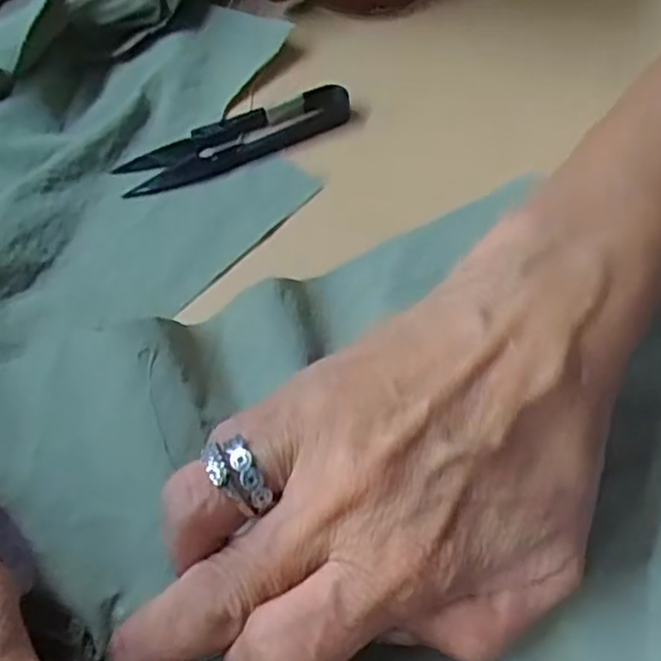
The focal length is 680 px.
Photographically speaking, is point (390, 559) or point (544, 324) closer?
point (390, 559)

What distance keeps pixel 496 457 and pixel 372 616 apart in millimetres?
44

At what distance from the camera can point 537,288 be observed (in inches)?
6.57

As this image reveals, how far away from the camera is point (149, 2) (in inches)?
11.96

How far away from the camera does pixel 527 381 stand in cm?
15.8

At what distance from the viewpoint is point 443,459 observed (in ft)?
0.489

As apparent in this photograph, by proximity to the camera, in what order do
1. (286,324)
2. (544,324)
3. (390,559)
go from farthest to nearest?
1. (286,324)
2. (544,324)
3. (390,559)

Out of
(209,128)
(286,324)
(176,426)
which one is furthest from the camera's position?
(209,128)

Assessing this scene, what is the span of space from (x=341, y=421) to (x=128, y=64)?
22.3 cm

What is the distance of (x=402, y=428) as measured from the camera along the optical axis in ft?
0.494

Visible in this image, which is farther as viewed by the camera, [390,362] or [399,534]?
[390,362]

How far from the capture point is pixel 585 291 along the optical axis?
0.165 metres

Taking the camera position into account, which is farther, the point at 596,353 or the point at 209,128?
the point at 209,128

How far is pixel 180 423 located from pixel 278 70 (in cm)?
18.2

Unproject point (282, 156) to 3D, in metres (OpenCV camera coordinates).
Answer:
(-0.019, -0.070, 0.271)

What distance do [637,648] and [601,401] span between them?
6.2cm

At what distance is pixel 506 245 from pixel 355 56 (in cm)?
17.6

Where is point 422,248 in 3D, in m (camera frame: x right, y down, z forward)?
(0.032, -0.029, 0.238)

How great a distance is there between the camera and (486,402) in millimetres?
156

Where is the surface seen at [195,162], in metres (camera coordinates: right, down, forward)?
(-0.053, -0.067, 0.269)

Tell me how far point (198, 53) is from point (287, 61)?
4.0 centimetres

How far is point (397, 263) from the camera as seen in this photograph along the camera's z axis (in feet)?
0.776

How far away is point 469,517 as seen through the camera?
0.148 m
